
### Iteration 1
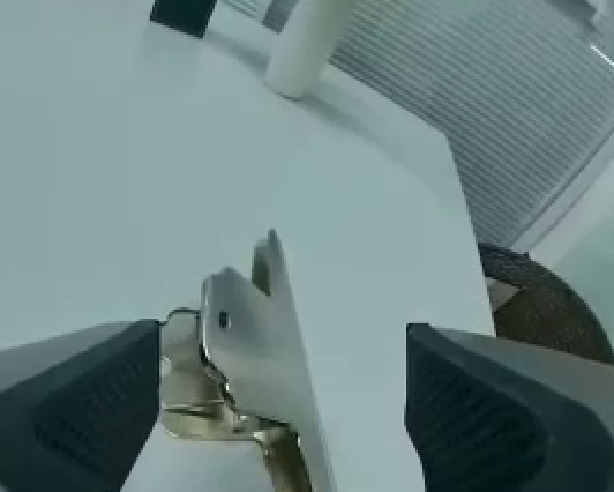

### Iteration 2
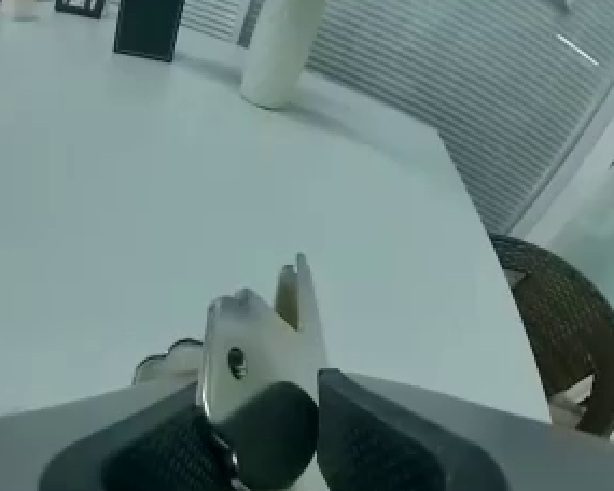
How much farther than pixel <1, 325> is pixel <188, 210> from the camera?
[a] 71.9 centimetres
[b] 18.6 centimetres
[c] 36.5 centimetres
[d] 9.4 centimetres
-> d
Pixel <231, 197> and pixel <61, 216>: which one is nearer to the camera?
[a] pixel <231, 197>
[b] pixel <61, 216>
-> b
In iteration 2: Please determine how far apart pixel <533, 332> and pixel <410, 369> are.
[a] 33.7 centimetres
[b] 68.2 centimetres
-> b
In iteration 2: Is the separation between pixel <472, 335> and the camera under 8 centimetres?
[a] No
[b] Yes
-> a
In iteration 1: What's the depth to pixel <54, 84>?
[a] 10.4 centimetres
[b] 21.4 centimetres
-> b
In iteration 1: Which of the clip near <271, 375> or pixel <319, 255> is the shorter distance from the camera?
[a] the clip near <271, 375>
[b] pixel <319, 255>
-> a
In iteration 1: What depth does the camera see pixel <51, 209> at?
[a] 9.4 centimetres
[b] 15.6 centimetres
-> b
